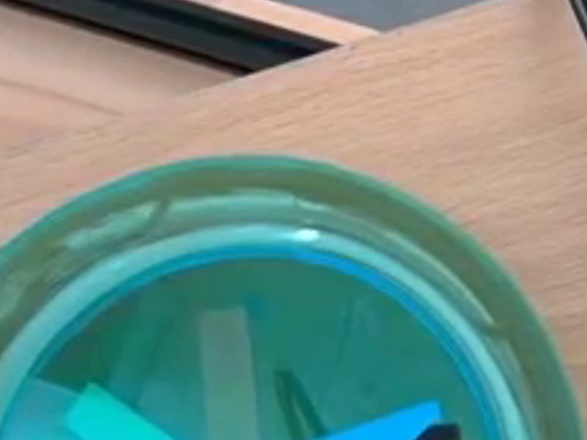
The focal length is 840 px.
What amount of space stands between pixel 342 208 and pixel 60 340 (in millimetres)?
74

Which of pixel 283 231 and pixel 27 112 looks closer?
pixel 283 231

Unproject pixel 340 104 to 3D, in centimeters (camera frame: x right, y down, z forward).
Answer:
(1.3, -3.0, 23.0)

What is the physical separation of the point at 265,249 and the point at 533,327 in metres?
0.069

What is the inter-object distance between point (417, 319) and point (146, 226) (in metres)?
0.070

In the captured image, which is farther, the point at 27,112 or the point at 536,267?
the point at 27,112

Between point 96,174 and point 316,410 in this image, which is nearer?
point 316,410

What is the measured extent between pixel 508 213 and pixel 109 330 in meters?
0.101

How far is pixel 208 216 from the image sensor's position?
21.8 centimetres

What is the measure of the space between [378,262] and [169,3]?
0.252 m

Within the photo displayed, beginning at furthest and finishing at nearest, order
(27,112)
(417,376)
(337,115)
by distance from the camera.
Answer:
(27,112), (337,115), (417,376)

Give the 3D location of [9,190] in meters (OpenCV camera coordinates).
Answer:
(-0.071, -0.007, 0.244)

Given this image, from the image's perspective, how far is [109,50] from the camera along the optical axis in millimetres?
434

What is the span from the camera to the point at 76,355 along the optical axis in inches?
8.52

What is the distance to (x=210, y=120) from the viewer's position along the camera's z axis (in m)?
0.237

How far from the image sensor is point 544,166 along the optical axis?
21.0 cm

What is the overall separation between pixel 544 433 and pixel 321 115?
0.102 meters

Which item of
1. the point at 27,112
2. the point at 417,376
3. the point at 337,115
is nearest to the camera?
the point at 417,376

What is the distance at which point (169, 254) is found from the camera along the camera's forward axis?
0.219 m

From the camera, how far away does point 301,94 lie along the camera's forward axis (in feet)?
0.768

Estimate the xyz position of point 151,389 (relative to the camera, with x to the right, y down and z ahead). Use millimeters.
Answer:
(-33, 41, 211)

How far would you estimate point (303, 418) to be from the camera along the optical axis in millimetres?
201

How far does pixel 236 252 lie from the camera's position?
0.710ft
